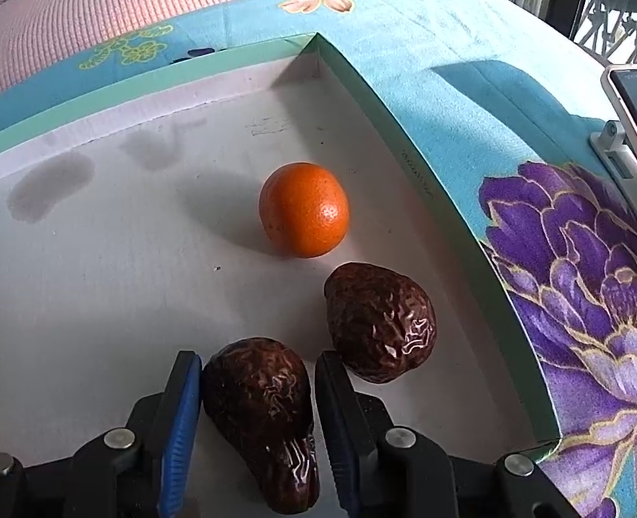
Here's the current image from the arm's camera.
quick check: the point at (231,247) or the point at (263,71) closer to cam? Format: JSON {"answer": "point at (231,247)"}
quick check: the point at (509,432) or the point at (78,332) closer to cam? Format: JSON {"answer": "point at (509,432)"}
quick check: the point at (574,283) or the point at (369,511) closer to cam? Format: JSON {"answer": "point at (369,511)"}
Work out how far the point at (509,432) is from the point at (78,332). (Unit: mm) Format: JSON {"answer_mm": 171}
